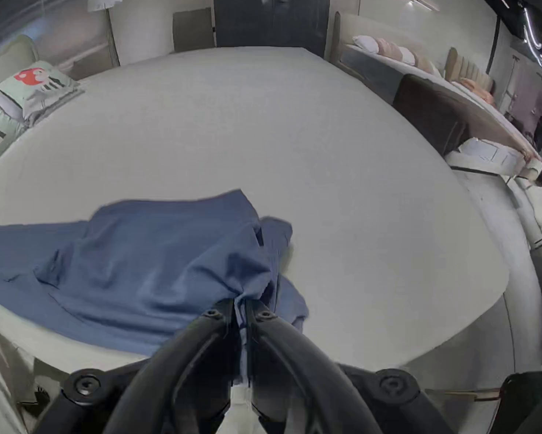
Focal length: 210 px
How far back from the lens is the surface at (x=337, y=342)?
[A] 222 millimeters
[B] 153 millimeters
B

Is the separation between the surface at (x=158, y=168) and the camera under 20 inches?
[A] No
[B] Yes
B

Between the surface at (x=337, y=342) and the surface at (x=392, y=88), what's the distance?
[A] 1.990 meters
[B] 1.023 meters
A

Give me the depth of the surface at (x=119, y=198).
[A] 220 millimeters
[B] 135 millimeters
A

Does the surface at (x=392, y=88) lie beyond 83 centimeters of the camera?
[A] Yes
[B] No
A

